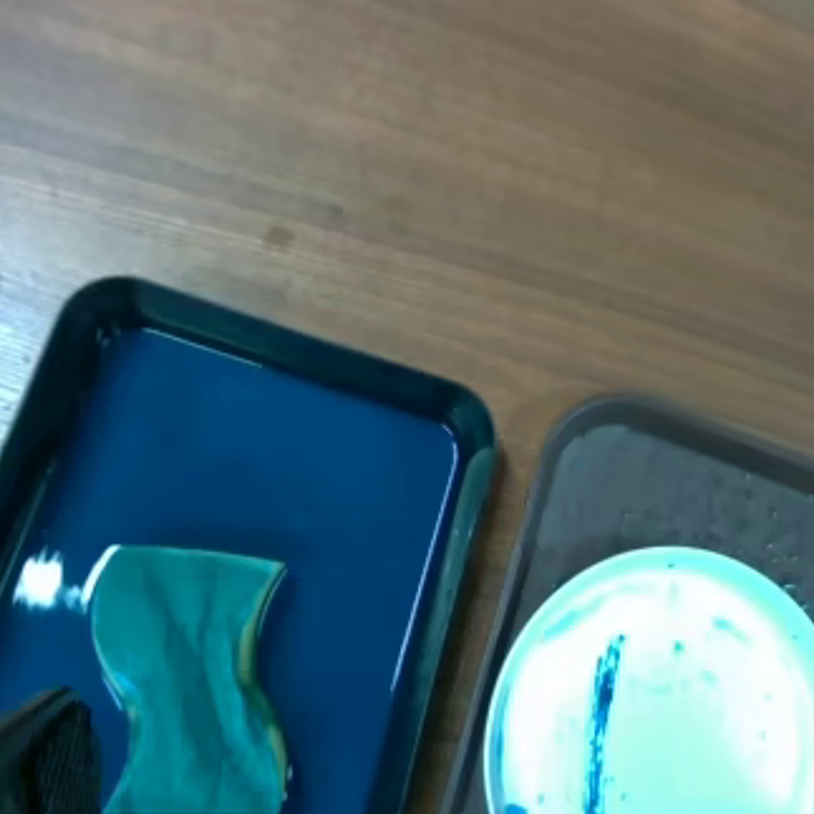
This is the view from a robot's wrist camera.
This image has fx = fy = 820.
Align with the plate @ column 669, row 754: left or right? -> Right for the plate @ column 669, row 754.
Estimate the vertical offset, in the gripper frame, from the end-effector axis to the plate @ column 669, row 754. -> It's 233 mm down.
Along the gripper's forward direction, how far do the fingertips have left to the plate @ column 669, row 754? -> I'd say 213 mm.
